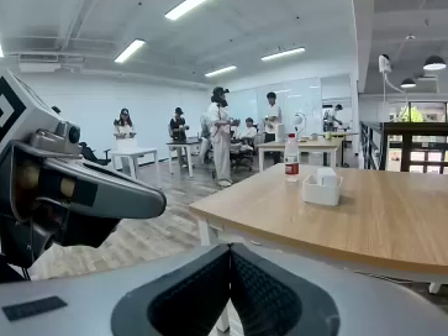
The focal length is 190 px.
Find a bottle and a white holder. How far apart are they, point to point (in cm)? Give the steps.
Bottle: at (293, 150), depth ≈ 80.6 cm
White holder: at (314, 193), depth ≈ 57.4 cm
Difference in the image plane ≈ 14.8 cm
Depth difference = 80.6 - 57.4 = 23.2 cm
Total distance = √(difference in the image plane² + depth difference²) = √(14.8² + 23.2²) = 27.5 cm
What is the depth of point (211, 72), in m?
6.04
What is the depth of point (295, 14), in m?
3.43
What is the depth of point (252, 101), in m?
5.60
